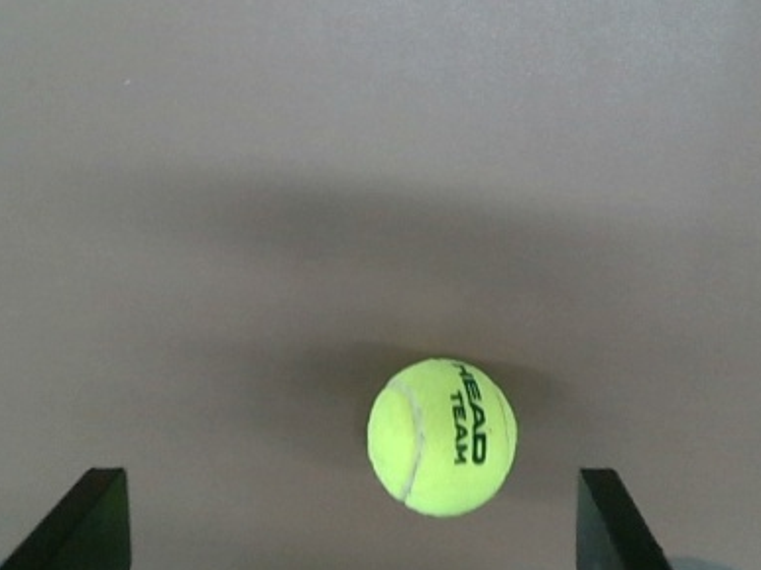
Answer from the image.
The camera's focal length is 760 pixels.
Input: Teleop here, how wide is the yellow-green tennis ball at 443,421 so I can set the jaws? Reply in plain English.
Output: The width across the yellow-green tennis ball at 443,421 works out to 6.5 cm.
